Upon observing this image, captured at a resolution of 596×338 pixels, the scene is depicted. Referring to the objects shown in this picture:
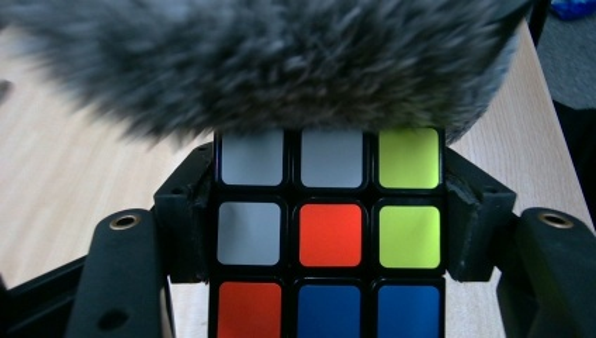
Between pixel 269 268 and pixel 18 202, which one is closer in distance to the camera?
pixel 269 268

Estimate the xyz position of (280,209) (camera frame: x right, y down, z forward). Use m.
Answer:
(-0.004, 0.010, 0.077)

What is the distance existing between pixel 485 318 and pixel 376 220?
11.1 centimetres

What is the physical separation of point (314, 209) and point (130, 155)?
21.8cm

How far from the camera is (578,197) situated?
0.523 feet

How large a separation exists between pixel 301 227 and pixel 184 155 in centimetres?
18.0

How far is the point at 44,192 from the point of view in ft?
0.80

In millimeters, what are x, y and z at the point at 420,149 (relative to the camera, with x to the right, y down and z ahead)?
(31, -5, 78)

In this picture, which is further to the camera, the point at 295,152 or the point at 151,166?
the point at 151,166

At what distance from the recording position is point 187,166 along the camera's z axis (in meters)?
0.09

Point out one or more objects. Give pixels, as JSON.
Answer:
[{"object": "grey fluffy cloth", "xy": [267, 64]}]

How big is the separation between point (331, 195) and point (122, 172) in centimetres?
21.5

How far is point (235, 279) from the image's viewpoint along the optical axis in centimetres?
7.5

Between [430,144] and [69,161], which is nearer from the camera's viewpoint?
[430,144]

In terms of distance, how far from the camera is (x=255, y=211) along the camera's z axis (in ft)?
0.25

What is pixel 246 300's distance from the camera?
0.07 m

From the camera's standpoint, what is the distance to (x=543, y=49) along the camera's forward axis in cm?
104.5

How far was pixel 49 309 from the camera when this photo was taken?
0.06 m
